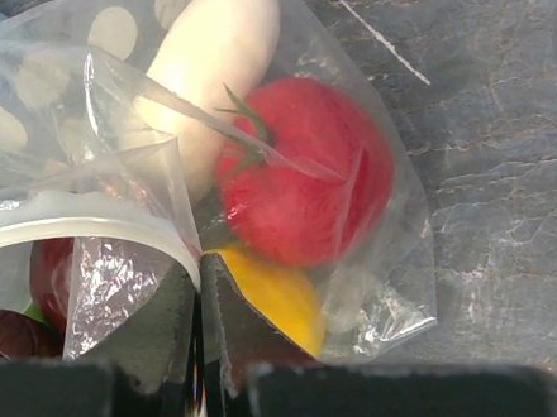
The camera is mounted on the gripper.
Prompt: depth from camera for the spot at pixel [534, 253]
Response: It's roughly 269mm from the lens.

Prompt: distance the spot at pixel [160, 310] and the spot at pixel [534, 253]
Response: 218mm

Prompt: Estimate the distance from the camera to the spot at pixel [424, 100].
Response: 279mm from the camera.

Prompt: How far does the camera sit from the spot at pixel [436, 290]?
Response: The camera is 280mm from the spot at pixel [436, 290].

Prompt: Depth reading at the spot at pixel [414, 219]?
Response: 281mm, roughly.

